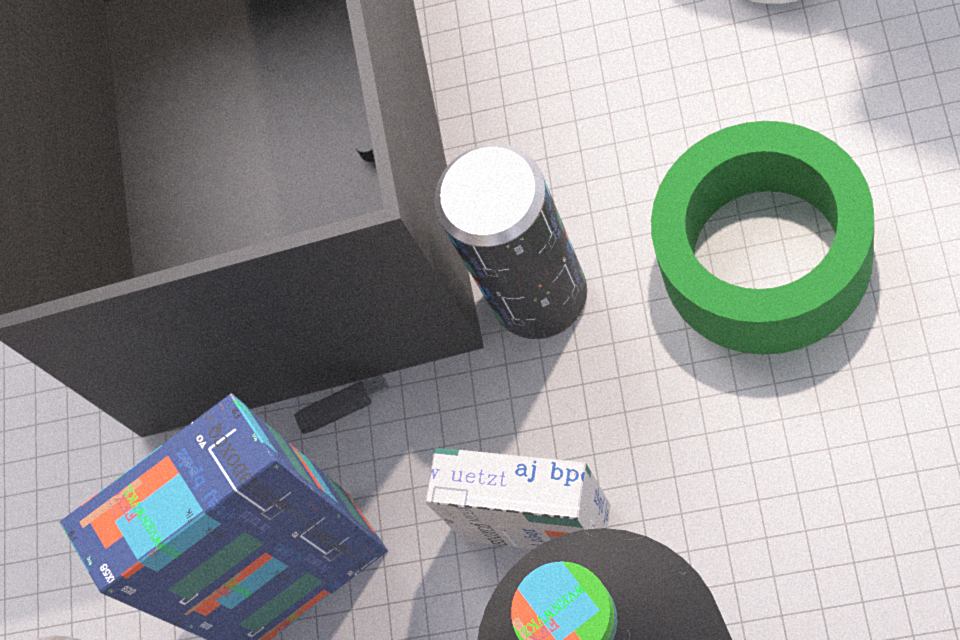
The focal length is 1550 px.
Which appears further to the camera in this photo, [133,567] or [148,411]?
[148,411]

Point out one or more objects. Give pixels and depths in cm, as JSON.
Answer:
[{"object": "box", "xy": [223, 530], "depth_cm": 67.4}]

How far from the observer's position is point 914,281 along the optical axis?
80.0 centimetres

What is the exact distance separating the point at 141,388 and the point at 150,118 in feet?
0.69

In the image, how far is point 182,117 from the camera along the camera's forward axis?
3.067ft

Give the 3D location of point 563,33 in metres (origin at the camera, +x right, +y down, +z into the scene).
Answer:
(0.049, -0.167, 0.900)

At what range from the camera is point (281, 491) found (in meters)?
0.68

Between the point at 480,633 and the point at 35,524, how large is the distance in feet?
1.32

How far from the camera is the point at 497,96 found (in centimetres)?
89.5

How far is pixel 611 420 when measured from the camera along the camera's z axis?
0.81 metres

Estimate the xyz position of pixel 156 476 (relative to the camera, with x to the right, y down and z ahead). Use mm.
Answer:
(-138, 67, 662)

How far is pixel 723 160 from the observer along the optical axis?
795mm

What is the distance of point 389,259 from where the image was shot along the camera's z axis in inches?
28.39

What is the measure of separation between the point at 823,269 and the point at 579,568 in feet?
1.12

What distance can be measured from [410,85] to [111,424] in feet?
0.84

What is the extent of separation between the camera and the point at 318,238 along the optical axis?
0.69m

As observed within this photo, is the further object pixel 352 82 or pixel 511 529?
pixel 352 82

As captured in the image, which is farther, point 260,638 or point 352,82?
point 352,82
